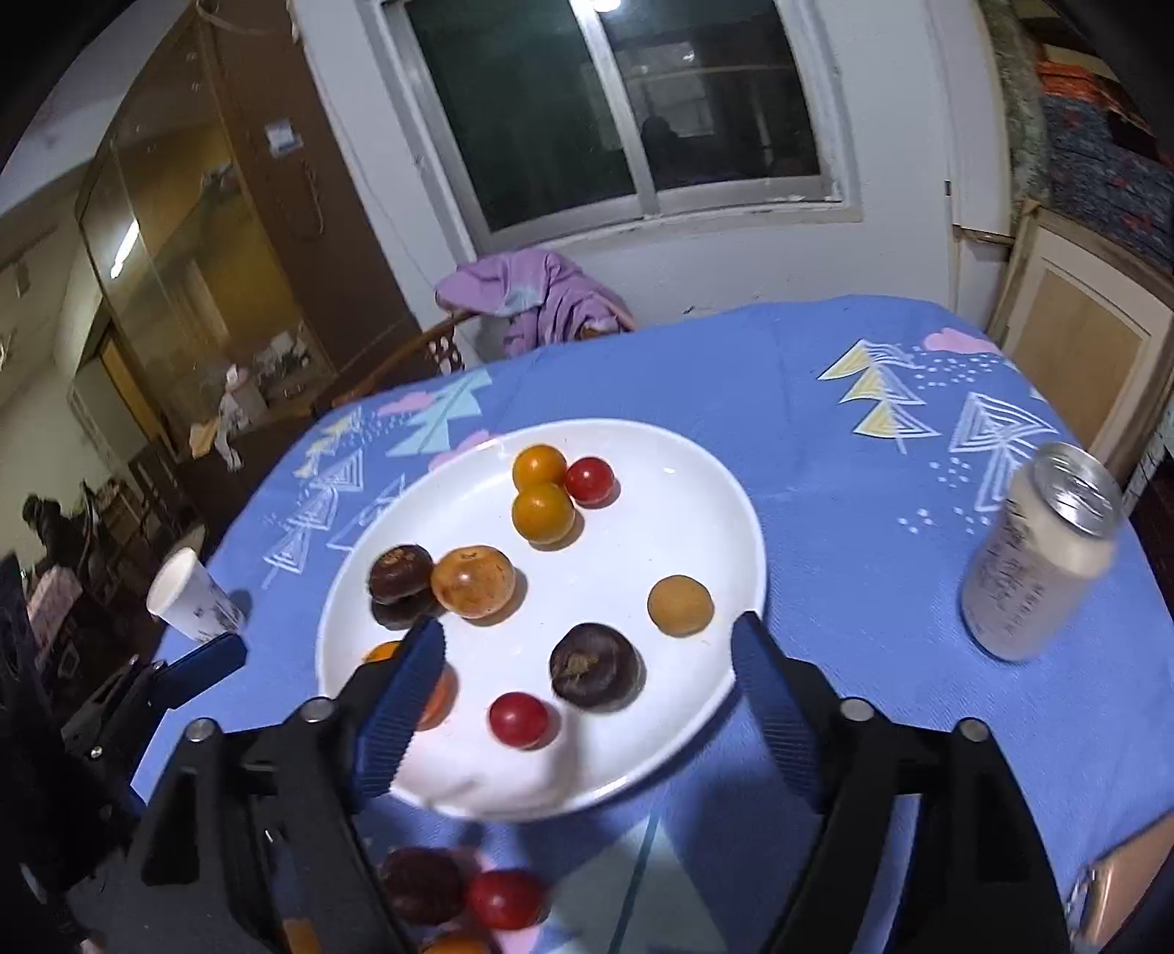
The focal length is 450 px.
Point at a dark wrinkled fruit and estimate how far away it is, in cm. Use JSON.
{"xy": [434, 872], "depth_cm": 12.7}
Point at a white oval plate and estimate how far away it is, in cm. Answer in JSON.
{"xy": [682, 514], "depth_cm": 25.5}
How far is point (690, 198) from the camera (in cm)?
104.6
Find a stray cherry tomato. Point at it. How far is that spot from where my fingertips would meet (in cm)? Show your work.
Where the fingertips would meet: pixel (593, 625), depth ≈ 12.9 cm
Stray cherry tomato: pixel (588, 481), depth ≈ 27.6 cm
Ahead = object depth - fingertip depth = 27.6 - 12.9 = 14.7 cm
Right of the fingertips ≈ -0.2 cm
Down from the fingertips ≈ -4.8 cm
Distance = √(ahead² + right² + down²) = √(14.7² + (-0.2)² + (-4.8)²) = 15.5 cm
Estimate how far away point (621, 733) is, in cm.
17.8
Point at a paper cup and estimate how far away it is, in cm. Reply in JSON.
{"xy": [213, 614], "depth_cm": 28.0}
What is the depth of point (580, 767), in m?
0.169
